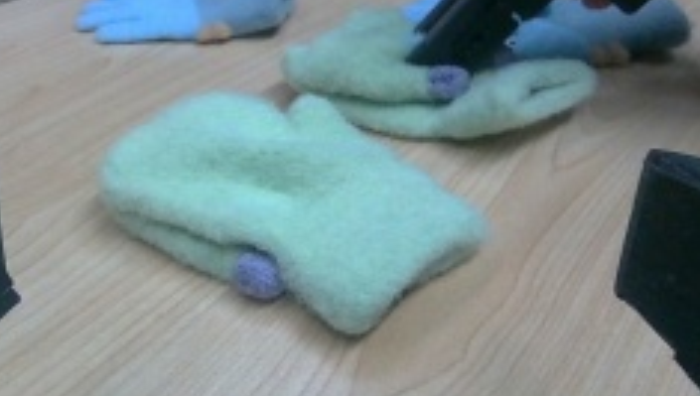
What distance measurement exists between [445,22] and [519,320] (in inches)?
5.01

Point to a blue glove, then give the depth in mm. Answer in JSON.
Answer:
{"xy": [186, 7], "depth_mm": 358}

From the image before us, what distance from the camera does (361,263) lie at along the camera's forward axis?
17.4 centimetres

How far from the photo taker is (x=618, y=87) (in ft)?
0.99

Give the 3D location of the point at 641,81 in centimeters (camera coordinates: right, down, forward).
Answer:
(12.8, -5.2, 30.7)

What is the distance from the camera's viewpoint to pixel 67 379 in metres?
0.16

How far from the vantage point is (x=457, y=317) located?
0.603ft

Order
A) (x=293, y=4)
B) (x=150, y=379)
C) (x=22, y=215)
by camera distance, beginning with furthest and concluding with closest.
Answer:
(x=293, y=4) > (x=22, y=215) > (x=150, y=379)

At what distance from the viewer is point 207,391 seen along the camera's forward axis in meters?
0.16

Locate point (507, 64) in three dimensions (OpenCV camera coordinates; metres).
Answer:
(0.061, -0.053, 0.264)

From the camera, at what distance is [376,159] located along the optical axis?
0.21 metres

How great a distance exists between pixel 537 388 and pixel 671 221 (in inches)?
3.40

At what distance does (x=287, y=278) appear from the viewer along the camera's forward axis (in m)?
0.18

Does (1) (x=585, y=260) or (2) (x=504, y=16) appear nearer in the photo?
(1) (x=585, y=260)

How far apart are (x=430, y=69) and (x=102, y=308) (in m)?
0.15

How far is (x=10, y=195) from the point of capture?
0.730ft

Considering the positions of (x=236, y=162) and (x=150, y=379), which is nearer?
(x=150, y=379)

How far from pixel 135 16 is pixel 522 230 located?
253 millimetres
